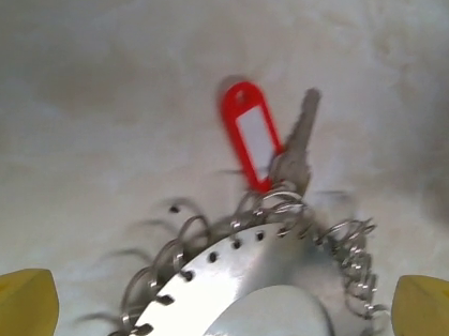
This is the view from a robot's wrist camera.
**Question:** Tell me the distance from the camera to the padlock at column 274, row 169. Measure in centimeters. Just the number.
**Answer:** Not in this picture.

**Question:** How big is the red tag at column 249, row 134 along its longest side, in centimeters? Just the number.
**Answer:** 4.1

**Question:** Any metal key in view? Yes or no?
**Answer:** Yes.

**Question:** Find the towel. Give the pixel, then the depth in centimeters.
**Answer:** Towel not found.

